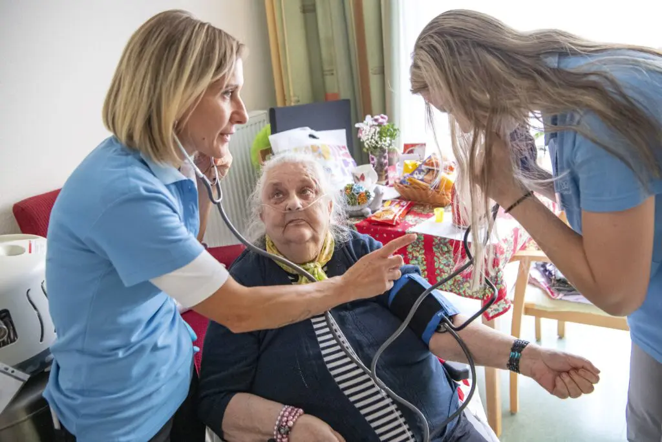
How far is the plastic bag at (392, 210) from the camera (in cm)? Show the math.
Opposite edges: (366, 220), (412, 203)
Real size: about 19.7 cm
Apparent size = sqrt((412 - 366)^2 + (220 - 203)^2) = 49 px
Focal length: about 500 px
Depth = focal length * real size / apparent size = 500 * 19.7 / 49 = 201.0 cm
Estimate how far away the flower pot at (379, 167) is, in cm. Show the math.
Opposite edges: (377, 148), (384, 184)
Real size: about 18.7 cm
Apparent size = sqrt((384 - 377)^2 + (184 - 148)^2) = 37 px
Depth = focal length * real size / apparent size = 500 * 18.7 / 37 = 252.7 cm
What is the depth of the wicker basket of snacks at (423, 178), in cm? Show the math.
Opposite edges: (393, 183), (454, 183)
Real size: about 25.7 cm
Apparent size = 454 - 393 = 61 px
Depth = focal length * real size / apparent size = 500 * 25.7 / 61 = 210.7 cm
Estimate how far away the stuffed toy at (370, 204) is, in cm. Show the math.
Opposite edges: (344, 209), (383, 194)
Real size: about 17.6 cm
Apparent size = sqrt((383 - 344)^2 + (209 - 194)^2) = 42 px
Depth = focal length * real size / apparent size = 500 * 17.6 / 42 = 209.5 cm
